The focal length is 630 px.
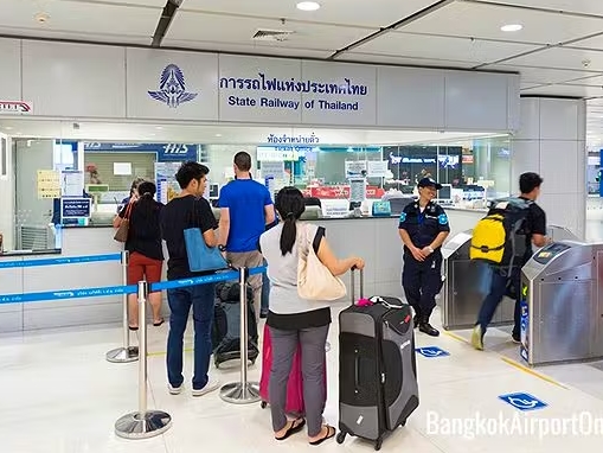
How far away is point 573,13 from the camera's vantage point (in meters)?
4.88

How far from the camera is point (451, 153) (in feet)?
29.4

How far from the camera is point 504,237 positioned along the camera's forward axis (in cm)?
497

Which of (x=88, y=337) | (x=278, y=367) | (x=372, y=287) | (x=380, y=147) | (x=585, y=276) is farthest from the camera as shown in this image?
(x=380, y=147)

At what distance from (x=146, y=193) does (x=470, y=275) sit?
309 cm

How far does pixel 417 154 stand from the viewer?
9.22 meters

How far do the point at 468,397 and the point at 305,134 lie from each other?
4488mm

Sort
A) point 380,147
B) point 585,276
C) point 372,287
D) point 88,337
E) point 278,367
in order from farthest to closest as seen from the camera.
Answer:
point 380,147
point 372,287
point 88,337
point 585,276
point 278,367

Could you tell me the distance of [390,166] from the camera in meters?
9.01

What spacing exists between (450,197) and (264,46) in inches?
165

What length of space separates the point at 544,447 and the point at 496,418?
44cm

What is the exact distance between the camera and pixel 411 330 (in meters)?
3.48

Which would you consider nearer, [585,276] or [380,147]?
[585,276]

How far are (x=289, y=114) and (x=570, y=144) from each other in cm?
484

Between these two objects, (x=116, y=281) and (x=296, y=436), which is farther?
(x=116, y=281)

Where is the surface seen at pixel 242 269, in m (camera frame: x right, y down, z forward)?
(-0.37, 0.27, 4.00)

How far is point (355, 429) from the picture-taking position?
3.35m

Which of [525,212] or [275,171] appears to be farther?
[275,171]

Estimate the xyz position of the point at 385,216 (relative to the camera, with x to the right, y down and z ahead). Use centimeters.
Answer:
(98, -12, 737)

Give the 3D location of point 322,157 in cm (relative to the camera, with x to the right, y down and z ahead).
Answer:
(28, -92, 838)

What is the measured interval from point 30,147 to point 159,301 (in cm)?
215

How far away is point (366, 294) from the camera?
7.24 metres

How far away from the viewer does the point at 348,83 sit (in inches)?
267
